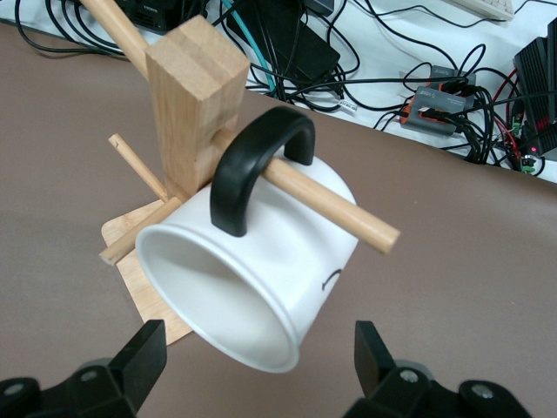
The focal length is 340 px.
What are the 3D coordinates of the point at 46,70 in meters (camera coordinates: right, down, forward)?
(-0.317, -0.191, 0.451)

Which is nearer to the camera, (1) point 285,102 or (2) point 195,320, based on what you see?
(2) point 195,320

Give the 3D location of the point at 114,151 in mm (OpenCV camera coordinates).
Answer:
(-219, -80, 440)

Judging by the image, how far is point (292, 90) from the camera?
539 mm

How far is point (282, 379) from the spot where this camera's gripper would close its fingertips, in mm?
276

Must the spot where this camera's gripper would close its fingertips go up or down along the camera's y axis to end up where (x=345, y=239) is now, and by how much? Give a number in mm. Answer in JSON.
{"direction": "up", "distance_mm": 49}

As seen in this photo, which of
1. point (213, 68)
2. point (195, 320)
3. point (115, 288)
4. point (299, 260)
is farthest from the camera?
point (115, 288)

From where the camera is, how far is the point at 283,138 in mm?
125

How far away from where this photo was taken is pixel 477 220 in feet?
1.808

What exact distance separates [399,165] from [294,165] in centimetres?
42.7

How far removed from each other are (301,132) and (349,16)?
610 mm

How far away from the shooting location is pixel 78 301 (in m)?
0.376

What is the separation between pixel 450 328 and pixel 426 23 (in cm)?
59.6

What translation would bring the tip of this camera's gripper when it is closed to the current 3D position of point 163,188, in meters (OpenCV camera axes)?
(-0.085, -0.082, 0.108)

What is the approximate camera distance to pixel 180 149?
14.6cm

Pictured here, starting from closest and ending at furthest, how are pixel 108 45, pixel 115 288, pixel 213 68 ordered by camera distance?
pixel 213 68
pixel 115 288
pixel 108 45

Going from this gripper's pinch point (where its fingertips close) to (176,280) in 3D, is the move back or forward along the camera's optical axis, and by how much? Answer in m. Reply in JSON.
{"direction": "forward", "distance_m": 0.030}

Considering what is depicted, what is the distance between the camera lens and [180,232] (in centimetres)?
13.6

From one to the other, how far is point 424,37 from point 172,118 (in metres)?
0.708

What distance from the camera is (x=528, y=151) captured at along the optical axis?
61.4 cm

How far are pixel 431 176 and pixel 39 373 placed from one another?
0.586 m

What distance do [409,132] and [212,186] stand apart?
541 millimetres

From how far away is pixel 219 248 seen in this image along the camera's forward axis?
0.130 meters

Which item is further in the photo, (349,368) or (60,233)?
(349,368)

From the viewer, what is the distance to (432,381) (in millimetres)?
107

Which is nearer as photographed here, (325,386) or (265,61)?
(325,386)

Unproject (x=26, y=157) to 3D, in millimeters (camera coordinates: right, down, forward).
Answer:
(-313, -68, 410)
